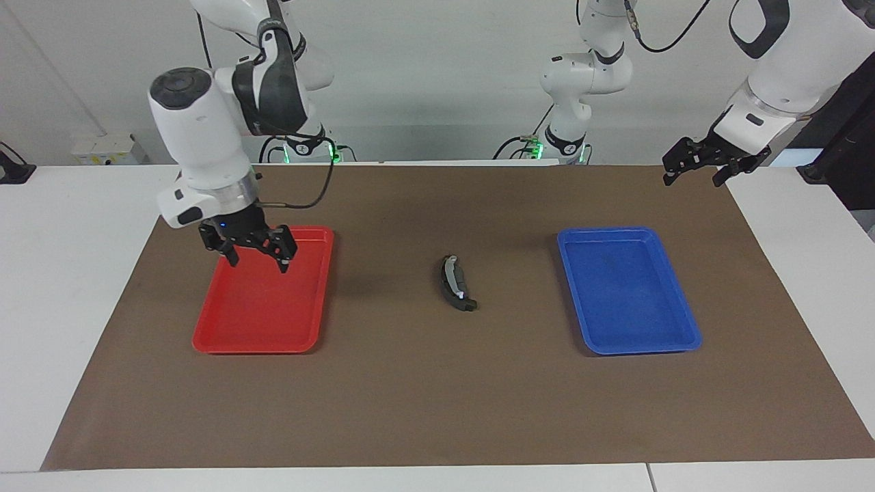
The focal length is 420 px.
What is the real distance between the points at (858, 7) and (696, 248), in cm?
73.6
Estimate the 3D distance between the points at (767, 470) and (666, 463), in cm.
19.2
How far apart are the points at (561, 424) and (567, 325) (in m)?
0.217
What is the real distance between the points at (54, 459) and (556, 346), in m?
1.000
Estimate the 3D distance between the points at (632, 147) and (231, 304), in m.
1.888
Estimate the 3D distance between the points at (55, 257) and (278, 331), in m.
0.614
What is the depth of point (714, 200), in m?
1.186
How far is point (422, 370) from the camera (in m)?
0.889
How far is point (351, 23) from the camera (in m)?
1.508
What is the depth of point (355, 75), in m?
1.680
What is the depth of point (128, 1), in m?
1.418
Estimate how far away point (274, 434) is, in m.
0.811
